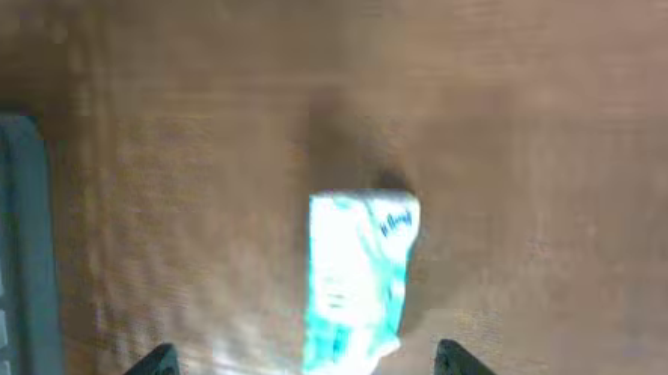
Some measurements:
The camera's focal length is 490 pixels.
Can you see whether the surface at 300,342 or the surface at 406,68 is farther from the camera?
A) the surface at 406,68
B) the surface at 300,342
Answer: B
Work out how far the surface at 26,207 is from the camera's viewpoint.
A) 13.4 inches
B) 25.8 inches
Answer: A
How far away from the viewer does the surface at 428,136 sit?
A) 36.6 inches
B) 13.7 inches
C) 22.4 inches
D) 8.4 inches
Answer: D
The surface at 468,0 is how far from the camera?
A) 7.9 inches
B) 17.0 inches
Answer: A
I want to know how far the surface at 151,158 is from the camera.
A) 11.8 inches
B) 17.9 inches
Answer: A
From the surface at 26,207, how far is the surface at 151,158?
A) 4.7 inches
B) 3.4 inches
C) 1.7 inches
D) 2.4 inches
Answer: A
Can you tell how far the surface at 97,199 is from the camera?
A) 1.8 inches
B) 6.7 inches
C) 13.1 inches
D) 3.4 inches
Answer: C
